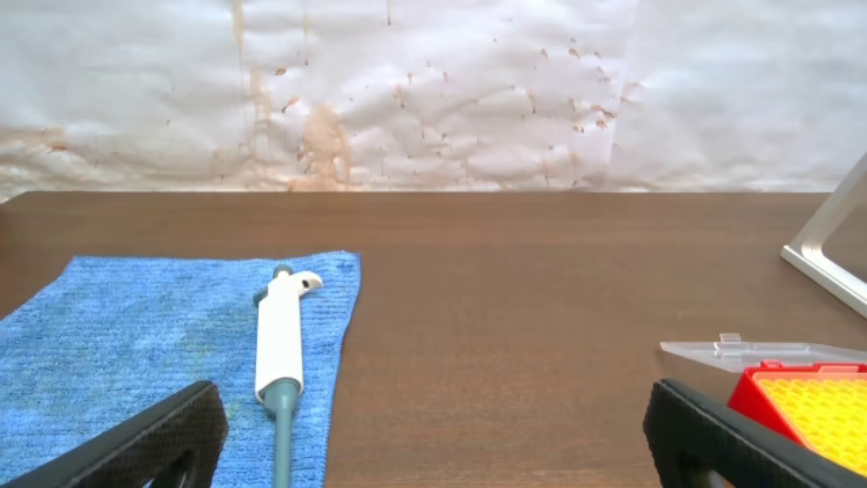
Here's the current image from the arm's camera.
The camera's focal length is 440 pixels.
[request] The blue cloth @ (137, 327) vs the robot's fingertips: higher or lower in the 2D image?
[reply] higher
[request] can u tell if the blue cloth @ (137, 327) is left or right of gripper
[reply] left
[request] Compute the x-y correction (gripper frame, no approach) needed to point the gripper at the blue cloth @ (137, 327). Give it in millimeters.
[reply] 247 millimeters to the left and 145 millimeters down
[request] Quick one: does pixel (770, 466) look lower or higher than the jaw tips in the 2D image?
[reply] lower
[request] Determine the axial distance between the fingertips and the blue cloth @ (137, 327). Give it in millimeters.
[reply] about 202 millimeters
